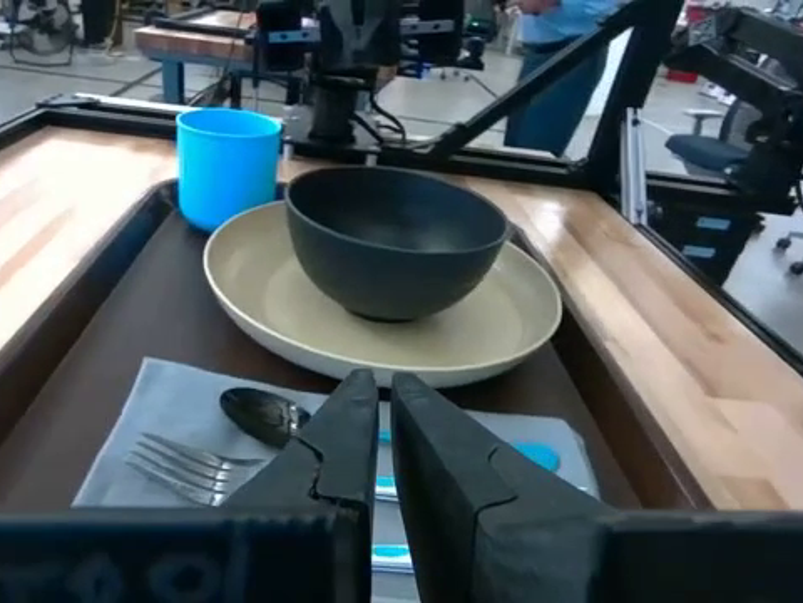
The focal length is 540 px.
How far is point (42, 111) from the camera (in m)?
0.698
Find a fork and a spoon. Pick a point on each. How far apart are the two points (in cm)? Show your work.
Fork: at (178, 461), depth ≈ 25.3 cm
Spoon: at (256, 411), depth ≈ 27.2 cm
Gap in the image plane ≈ 3.9 cm
Depth gap = 27.2 - 25.3 = 1.9 cm
Distance = √(gap in the image plane² + depth gap²) = √(3.9² + 1.9²) = 4.3 cm
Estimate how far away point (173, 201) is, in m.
0.508
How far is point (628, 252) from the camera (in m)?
0.559
